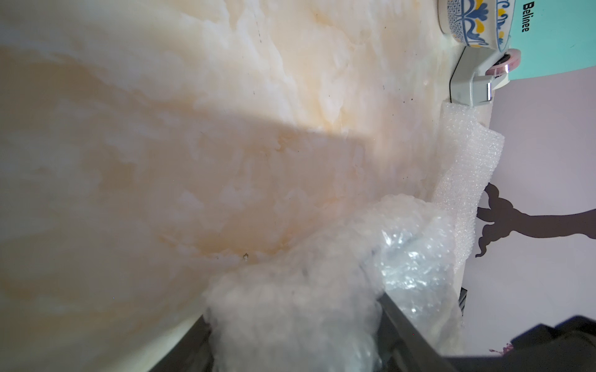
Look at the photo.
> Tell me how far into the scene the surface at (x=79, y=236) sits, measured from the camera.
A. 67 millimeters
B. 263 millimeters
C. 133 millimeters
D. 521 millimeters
A
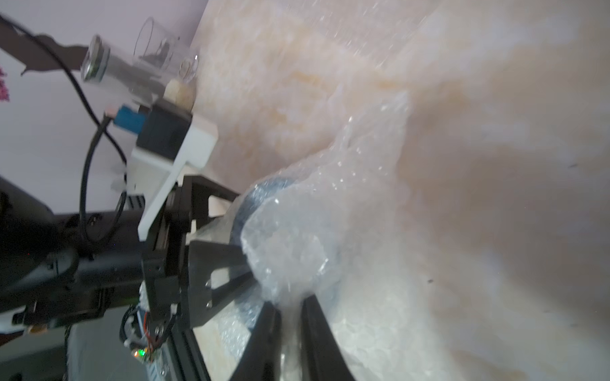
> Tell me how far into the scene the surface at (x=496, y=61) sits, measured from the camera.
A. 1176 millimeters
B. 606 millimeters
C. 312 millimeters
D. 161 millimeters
D
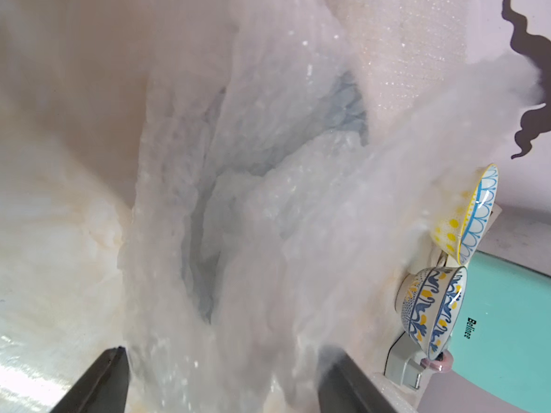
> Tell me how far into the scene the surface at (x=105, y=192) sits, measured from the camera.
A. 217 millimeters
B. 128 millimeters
B
